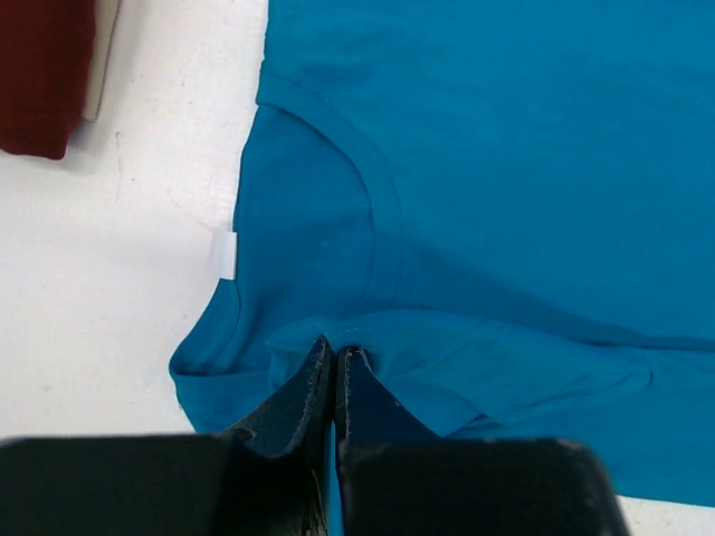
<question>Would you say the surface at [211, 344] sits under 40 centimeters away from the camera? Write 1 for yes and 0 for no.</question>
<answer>1</answer>
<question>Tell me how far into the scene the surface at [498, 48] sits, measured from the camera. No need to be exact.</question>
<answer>about 23 centimeters</answer>
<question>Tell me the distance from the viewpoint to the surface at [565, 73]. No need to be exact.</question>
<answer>about 23 centimeters</answer>
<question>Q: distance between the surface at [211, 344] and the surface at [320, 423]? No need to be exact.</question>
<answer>about 19 centimeters</answer>
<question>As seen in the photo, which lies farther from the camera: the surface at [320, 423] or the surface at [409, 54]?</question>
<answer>the surface at [409, 54]</answer>
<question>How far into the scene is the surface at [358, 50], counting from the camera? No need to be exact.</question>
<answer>about 24 centimeters</answer>
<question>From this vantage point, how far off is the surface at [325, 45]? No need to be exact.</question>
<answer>about 24 centimeters</answer>
